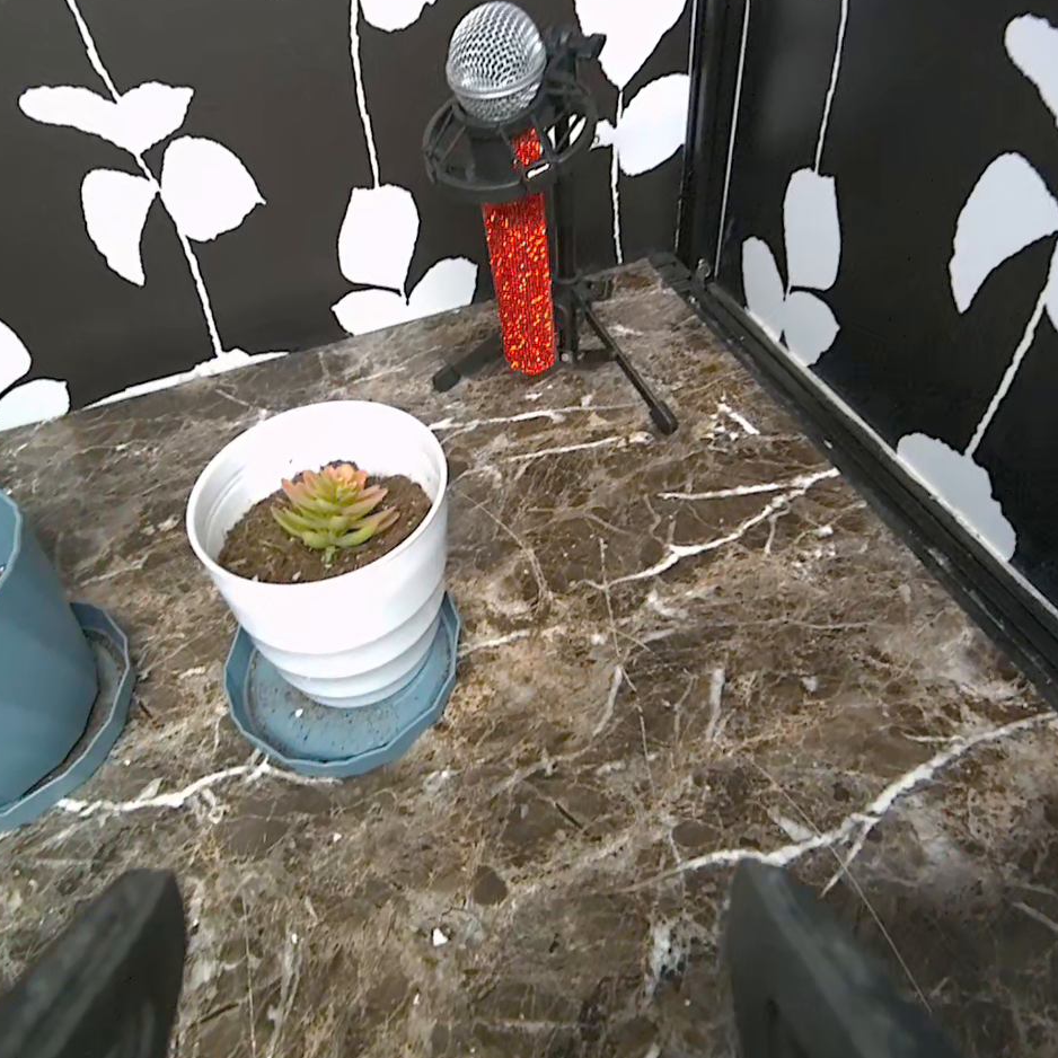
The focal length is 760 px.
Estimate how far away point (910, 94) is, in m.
0.481
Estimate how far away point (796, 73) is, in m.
0.578
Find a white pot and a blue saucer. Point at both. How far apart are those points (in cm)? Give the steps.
White pot: pixel (345, 633), depth ≈ 35.6 cm
Blue saucer: pixel (323, 741), depth ≈ 41.2 cm
Offset in the image plane ≈ 6.9 cm
Depth offset = 41.2 - 35.6 = 5.6 cm
Straight-line distance = √(offset in the image plane² + depth offset²) = √(6.9² + 5.6²) = 8.9 cm
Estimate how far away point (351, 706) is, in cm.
41.5
